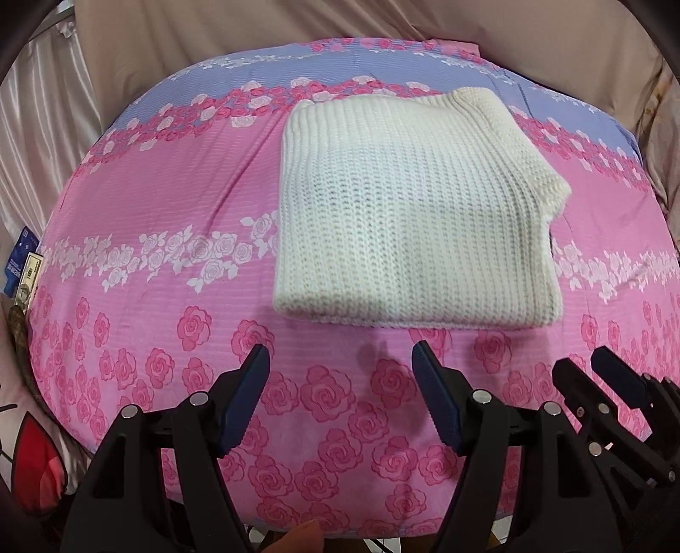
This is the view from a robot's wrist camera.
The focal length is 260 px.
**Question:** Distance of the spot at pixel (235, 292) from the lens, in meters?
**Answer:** 0.209 meters

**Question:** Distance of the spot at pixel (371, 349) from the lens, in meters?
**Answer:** 0.189 meters

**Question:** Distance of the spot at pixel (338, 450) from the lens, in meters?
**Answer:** 0.160 meters

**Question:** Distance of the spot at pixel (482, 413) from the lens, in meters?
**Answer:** 0.066 meters

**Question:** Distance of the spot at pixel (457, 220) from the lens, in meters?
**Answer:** 0.168 meters

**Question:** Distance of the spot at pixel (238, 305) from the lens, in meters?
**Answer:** 0.205 meters

